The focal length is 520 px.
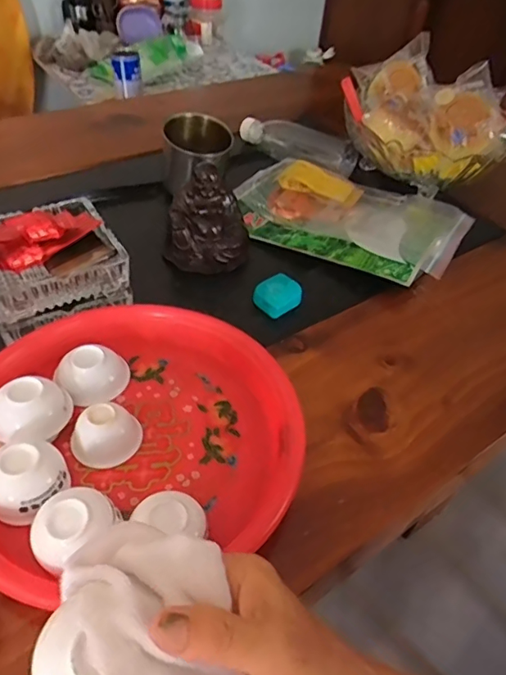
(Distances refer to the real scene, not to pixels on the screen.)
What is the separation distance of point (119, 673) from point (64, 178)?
0.614 meters

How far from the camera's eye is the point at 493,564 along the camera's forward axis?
1.045 m

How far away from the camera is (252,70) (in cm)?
144.2

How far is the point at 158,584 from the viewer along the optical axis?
0.763ft

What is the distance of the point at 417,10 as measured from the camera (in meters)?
1.579

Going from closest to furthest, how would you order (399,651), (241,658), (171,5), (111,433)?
(241,658) < (111,433) < (399,651) < (171,5)

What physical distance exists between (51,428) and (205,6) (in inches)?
59.71

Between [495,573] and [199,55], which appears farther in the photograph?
[199,55]

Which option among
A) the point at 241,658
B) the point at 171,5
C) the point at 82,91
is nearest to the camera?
the point at 241,658

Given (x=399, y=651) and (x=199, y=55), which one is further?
(x=199, y=55)

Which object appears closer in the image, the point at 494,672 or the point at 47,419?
the point at 47,419

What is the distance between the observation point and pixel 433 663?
962 millimetres

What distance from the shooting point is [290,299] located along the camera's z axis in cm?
52.0

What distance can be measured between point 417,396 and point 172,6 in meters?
1.504

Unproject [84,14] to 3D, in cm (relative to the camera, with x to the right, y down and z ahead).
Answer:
(-46.3, -88.8, 141.6)

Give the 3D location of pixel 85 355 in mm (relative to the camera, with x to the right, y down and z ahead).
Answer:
(-137, 14, 422)

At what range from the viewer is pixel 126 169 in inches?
26.88

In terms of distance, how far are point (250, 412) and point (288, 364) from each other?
7.2cm

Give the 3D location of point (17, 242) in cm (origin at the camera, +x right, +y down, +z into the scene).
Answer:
(-21.2, -8.6, 46.3)

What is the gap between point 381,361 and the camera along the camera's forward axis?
487 millimetres

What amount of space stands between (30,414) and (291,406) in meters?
0.196

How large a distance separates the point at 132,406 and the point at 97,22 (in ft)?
4.545

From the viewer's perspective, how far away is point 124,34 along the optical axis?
1.397m
